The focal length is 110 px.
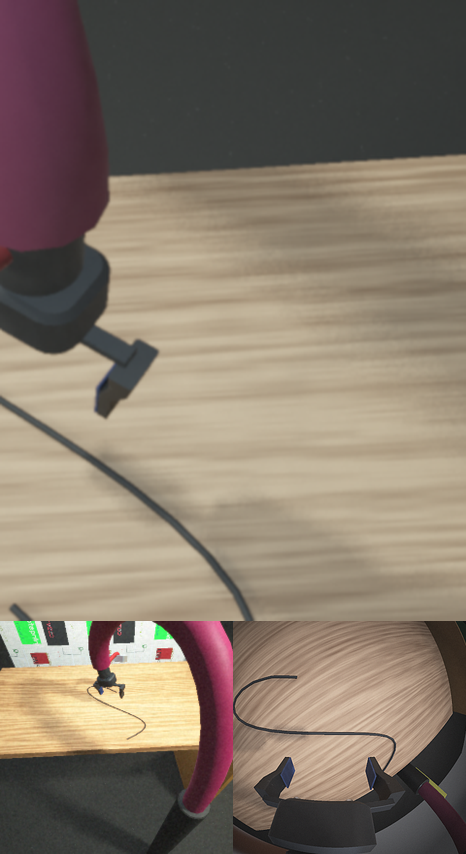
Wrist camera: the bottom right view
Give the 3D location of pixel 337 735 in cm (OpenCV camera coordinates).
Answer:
(-2.0, -0.4, 19.1)

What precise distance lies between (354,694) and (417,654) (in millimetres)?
220

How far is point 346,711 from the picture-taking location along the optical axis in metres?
0.180

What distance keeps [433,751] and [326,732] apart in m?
2.531

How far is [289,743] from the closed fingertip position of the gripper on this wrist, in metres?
0.099

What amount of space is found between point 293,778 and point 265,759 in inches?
2.80

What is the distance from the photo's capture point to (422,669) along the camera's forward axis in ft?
0.650

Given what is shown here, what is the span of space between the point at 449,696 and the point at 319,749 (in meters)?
0.489

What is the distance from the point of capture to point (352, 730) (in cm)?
19.6

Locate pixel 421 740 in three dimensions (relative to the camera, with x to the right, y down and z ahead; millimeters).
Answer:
(212, 8, 271)

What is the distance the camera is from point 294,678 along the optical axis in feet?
0.434

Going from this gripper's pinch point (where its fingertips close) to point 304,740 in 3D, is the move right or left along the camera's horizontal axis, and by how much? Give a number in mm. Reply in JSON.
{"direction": "left", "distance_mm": 55}

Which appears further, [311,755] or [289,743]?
[311,755]

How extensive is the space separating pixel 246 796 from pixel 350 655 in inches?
17.12

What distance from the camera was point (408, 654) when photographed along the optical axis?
0.572 ft

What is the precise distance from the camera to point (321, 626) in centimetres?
11.2

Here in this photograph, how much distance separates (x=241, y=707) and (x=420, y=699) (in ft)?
1.275

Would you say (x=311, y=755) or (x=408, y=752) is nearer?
(x=311, y=755)

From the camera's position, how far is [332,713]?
174mm

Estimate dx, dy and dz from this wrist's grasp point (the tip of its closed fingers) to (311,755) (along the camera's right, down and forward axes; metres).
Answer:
(-0.047, 0.003, 0.072)

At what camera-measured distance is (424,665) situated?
7.72 inches

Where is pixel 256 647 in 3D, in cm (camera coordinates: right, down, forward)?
(-15.3, -16.2, 8.7)

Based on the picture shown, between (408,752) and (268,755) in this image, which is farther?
(408,752)

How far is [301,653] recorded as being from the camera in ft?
0.405
